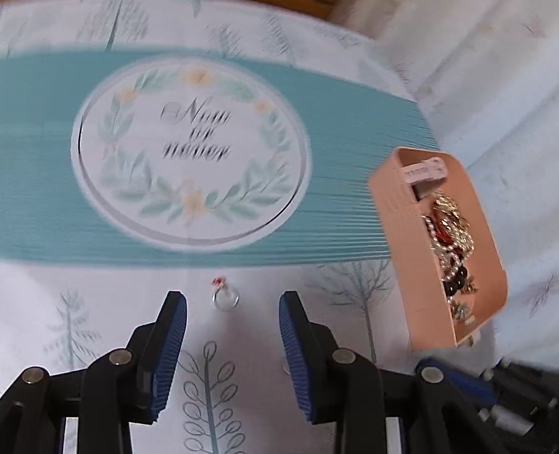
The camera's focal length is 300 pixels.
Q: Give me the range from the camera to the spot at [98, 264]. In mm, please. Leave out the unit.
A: 170
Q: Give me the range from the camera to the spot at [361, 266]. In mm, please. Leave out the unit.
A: 249
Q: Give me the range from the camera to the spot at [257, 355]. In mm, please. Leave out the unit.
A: 190
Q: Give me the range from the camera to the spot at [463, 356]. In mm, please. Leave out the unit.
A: 262
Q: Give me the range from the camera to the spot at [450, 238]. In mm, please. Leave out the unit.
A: 273
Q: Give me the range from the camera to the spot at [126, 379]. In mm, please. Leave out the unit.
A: 65
